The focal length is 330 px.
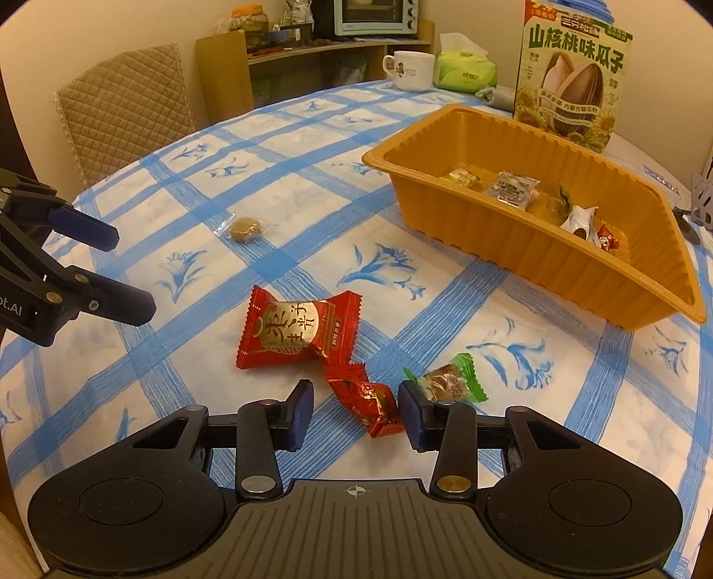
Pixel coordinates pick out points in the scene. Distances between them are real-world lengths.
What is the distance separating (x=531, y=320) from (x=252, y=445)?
202mm

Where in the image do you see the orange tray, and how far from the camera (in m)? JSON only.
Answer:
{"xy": [526, 249], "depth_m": 0.206}

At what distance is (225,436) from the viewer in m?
0.082

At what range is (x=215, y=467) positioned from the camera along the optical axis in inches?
5.93

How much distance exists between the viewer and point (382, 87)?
594 mm

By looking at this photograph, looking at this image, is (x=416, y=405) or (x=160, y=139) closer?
(x=416, y=405)

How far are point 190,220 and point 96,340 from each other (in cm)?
14.6

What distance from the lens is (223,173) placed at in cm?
34.7

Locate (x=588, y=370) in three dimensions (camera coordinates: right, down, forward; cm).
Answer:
(15.7, 4.2, 18.2)

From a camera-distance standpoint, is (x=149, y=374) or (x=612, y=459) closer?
(x=612, y=459)

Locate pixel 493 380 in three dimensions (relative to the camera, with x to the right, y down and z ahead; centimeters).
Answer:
(8.1, 4.3, 18.2)

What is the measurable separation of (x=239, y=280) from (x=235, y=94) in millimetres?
963

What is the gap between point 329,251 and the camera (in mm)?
252

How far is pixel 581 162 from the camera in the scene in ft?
0.900

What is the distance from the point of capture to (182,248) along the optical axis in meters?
0.261

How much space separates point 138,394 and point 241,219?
165 millimetres

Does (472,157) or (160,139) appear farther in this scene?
(160,139)

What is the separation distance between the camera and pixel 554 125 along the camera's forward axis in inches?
17.64
